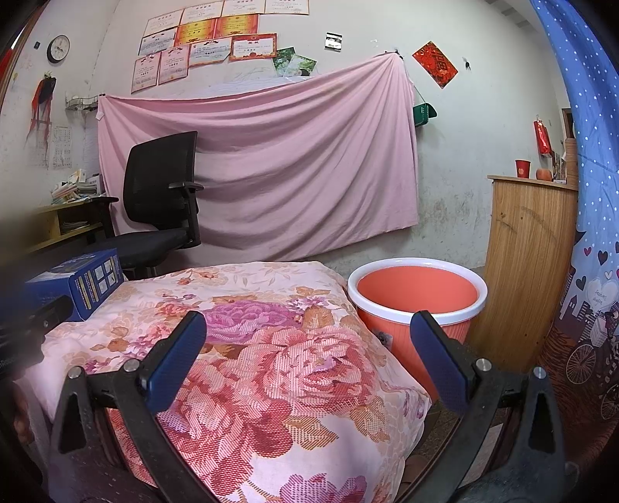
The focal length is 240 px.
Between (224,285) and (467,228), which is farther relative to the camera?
(467,228)

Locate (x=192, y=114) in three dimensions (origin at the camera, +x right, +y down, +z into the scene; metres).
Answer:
(-0.581, -0.676, 0.975)

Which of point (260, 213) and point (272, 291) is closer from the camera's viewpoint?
point (272, 291)

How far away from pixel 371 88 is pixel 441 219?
929mm

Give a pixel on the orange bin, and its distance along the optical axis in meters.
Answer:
(416, 305), 0.504 meters

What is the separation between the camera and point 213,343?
0.205 metres

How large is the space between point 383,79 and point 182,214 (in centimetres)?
131.1

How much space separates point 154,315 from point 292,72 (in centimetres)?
131.7

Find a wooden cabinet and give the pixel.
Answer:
(530, 266)

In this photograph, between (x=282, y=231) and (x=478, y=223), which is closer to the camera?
(x=282, y=231)

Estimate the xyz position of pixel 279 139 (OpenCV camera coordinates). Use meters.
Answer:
(-0.131, -0.543, 1.114)

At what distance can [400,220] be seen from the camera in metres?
1.263

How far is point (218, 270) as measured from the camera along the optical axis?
475 millimetres

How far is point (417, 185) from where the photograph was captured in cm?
120.1

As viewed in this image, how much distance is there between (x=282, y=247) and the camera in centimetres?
120.9

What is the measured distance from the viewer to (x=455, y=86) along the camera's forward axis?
1.153m

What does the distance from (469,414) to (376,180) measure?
1266 mm

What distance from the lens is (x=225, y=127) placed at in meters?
1.022

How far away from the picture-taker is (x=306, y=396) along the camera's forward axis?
0.144 metres
